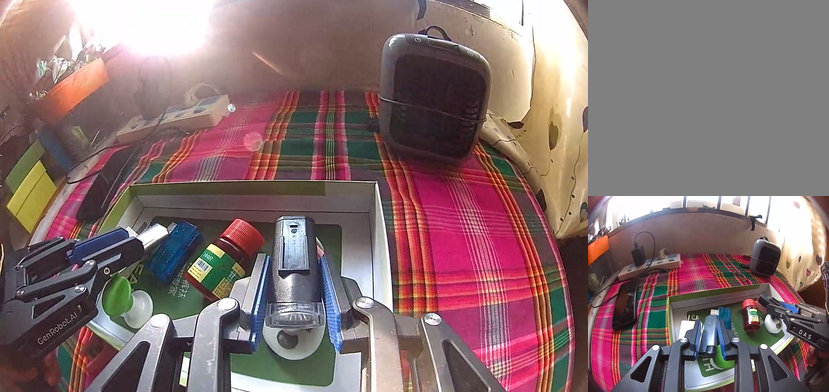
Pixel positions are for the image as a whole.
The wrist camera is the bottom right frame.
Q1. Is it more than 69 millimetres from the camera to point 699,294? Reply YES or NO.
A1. YES

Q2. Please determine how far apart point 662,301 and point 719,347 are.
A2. about 150 millimetres

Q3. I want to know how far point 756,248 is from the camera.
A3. about 242 millimetres

